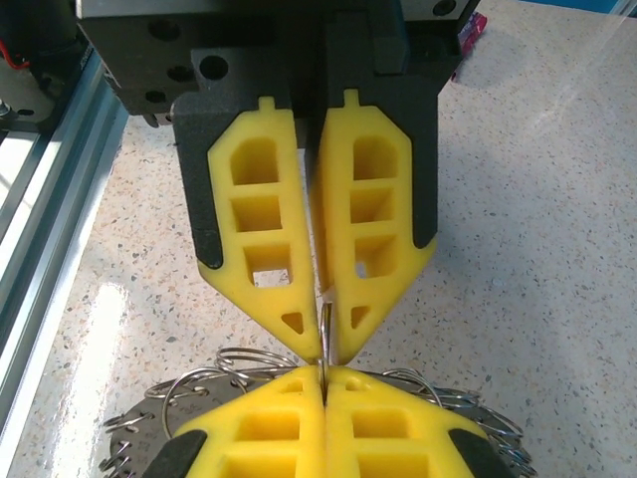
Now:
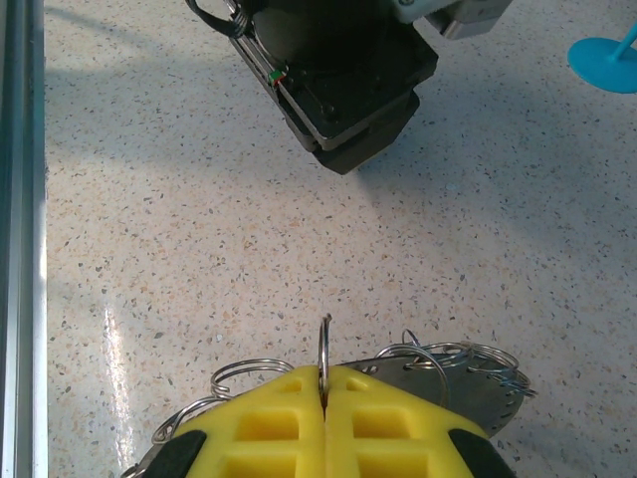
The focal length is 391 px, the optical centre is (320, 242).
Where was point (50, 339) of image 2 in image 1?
[67, 308]
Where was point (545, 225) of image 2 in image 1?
[585, 351]
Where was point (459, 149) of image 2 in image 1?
[513, 248]
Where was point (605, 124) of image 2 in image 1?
out of view
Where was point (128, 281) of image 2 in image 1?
[159, 276]
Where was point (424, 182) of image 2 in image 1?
[472, 270]
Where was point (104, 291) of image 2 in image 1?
[133, 278]
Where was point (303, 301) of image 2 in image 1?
hidden
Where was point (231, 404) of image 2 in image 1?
on the gripper
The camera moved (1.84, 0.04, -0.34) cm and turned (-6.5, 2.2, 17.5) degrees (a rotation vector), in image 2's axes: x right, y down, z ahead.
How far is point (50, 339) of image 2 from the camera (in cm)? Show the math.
Same point in image 1: (67, 308)
Lens distortion: small
Without the rotation = (67, 308) rotated by (6.5, -2.2, -17.5) degrees = (77, 340)
Shift in x = 77 - 50 = 27 px
Pixels from centre = 77 - 320 = -243 px
Depth = (focal length · move right - pixels from centre · move ahead) / shift = (391 · 1.84 - (-243) · (-0.34)) / 27 = (719.44 - 82.62) / 27 = 636.82 / 27 = 23.6 cm
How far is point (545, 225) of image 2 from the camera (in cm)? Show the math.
Same point in image 1: (585, 351)
Lens distortion: small
Without the rotation = (585, 351) rotated by (6.5, -2.2, -17.5) degrees = (574, 225)
Shift in x = 574 - 545 = 29 px
Pixels from centre = 574 - 320 = 254 px
Depth = (focal length · move right - pixels from centre · move ahead) / shift = (391 · 1.84 - 254 · (-0.34)) / 29 = (719.44 - (-86.36)) / 29 = 805.8 / 29 = 27.8 cm
